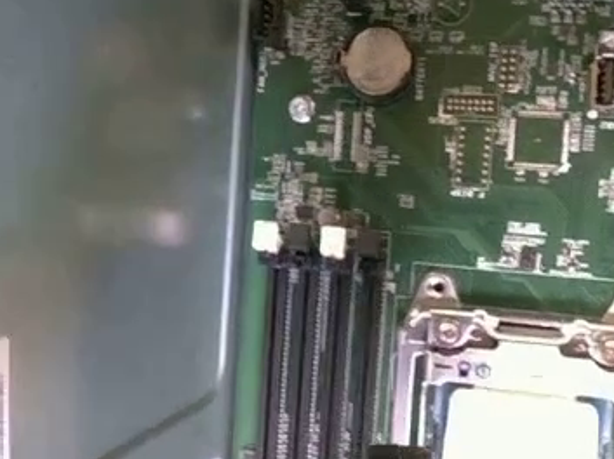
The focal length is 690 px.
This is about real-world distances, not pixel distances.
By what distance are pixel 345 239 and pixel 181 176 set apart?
0.05 metres

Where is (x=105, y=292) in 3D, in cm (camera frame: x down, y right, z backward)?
(1.4, -4.4, -15.4)

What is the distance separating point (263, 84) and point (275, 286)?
0.06 meters

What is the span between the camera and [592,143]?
0.628 ft

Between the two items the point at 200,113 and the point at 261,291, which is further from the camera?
the point at 261,291

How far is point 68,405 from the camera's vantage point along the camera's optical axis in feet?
0.47

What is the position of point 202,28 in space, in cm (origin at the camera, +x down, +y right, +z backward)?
(-5.4, -2.8, -19.0)

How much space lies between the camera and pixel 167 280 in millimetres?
182

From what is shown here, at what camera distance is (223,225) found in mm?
214

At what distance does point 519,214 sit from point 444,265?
0.03 m

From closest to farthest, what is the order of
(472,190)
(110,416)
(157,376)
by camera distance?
(110,416) < (157,376) < (472,190)

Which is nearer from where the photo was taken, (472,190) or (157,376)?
(157,376)

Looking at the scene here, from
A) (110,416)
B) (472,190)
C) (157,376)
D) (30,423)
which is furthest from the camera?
(472,190)

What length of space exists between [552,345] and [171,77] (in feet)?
0.41

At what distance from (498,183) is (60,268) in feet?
0.40

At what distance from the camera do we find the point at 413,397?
0.20 metres

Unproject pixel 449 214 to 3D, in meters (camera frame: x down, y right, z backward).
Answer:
(-0.004, 0.043, -0.203)

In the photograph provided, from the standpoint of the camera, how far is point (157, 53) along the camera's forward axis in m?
0.17

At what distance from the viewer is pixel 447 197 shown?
203 millimetres

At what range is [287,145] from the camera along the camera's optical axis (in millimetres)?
217

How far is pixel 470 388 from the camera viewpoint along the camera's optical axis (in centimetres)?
19.7

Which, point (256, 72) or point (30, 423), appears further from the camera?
point (256, 72)
